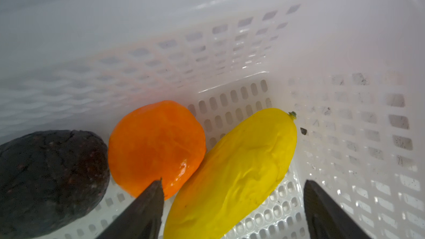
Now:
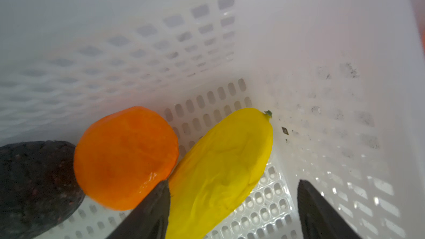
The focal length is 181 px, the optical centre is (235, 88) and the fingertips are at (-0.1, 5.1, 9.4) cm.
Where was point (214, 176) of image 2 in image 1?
[246, 170]
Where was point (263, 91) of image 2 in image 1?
[284, 93]
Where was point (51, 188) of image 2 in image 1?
[84, 178]
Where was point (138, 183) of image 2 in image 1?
[173, 176]
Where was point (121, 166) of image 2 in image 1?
[158, 158]
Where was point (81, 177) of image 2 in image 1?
[115, 167]
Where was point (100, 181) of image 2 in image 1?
[136, 172]
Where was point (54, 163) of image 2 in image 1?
[86, 152]
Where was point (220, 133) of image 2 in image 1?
[249, 130]
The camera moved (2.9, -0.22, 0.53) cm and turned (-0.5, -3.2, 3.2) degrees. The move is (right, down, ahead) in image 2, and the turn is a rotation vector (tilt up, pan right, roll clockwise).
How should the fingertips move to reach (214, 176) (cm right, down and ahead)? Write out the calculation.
Same point in image 1: (246, 170)
Lens distortion: small
Corrected for the turn = (246, 170) rotated by (0.5, 3.2, -3.2) degrees = (261, 168)
Parallax in x = 261 − 214 = 47 px
Pixels from centre = 261 − 235 = 26 px
Depth = (focal length × move right − pixels from centre × move ahead) ÷ parallax = (181 × 2.9 − 26 × 0.53) ÷ 47 = (524.9 − 13.78) ÷ 47 = 511.12 ÷ 47 = 10.9 cm
Right of the camera ≈ -1.3 cm
Down from the camera ≈ 4.9 cm
From the fingertips = (right, down, depth) − fingertips = (-1.3, 4.9, 10.9) − (-0.1, 5.1, 9.4) = (-1.2, -0.2, 1.5) cm
Would closing now pinch that exact spot? maybe
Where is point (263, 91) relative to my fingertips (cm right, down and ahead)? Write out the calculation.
Same point in image 1: (284, 93)
Lens distortion: small
Corrected for the turn = (284, 93) rotated by (0.5, 3.2, -3.2) degrees = (295, 88)
Parallax in x = 295 − 263 = 32 px
Pixels from centre = 295 − 235 = 60 px
Depth = (focal length × move right − pixels from centre × move ahead) ÷ parallax = (181 × 2.9 − 60 × 0.53) ÷ 32 = (524.9 − 31.8) ÷ 32 = 493.1 ÷ 32 = 15.4 cm
Right of the camera = (x − centre x) × depth ÷ focal length = (263 − 235) × 15.4 ÷ 181 = 2.4 cm
Down from the camera = (y − centre y) × depth ÷ focal length = (91 − 88) × 15.4 ÷ 181 = 0.3 cm
From the fingertips = (right, down, depth) − fingertips = (2.4, 0.3, 15.4) − (-0.1, 5.1, 9.4) = (2.5, -4.8, 6.0) cm
Would closing now pinch that exact spot? no
